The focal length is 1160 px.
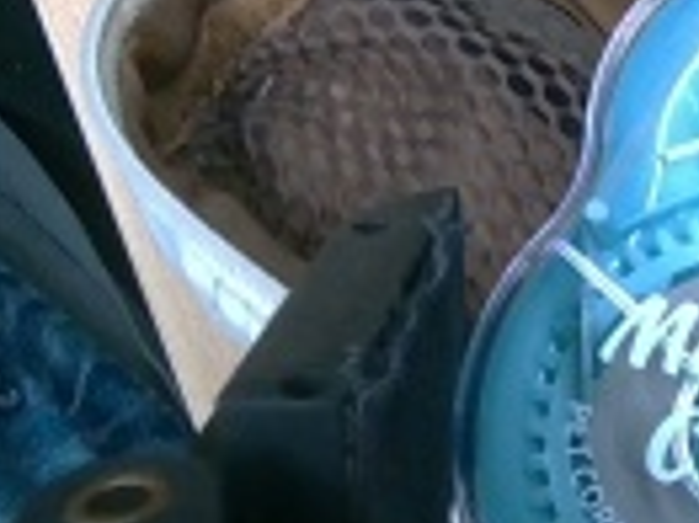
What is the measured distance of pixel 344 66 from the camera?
151mm

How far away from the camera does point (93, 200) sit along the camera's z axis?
0.314m

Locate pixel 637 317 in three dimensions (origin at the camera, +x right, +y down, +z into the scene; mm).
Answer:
(20, 4, 79)

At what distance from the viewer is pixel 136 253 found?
240 millimetres

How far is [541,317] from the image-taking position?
83 millimetres

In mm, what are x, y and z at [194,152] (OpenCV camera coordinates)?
(-18, -14, 155)

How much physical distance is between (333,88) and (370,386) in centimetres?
8.3

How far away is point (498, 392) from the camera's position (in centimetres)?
8.5

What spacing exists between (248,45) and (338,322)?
88mm

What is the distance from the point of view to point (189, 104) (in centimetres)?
15.7

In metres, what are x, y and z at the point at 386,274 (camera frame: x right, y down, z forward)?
(0.003, 0.001, 0.086)

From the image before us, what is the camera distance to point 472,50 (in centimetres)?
14.4

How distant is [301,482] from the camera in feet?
0.235

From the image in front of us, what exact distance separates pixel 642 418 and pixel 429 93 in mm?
75

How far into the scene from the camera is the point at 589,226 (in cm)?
8.2
